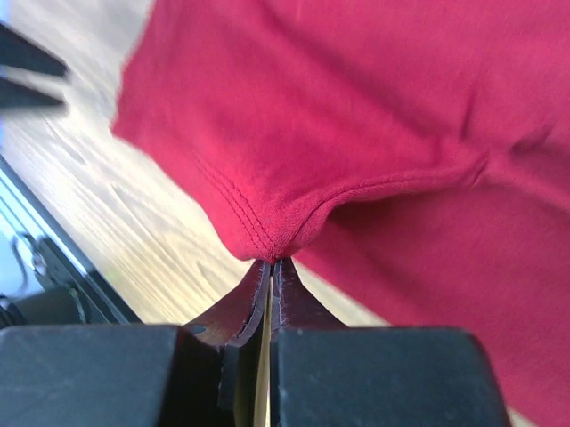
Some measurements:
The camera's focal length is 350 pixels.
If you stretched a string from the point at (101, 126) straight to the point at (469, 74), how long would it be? Going straight from the point at (101, 126) to the point at (469, 74) covers 11.9 inches.
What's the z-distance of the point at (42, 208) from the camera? The estimated depth of the point at (42, 208) from the camera is 16.7 inches.
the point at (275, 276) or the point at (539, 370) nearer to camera Of the point at (275, 276) and the point at (539, 370), the shallower in depth is the point at (275, 276).
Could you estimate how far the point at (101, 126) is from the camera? The range from the camera to the point at (101, 126) is 12.6 inches.
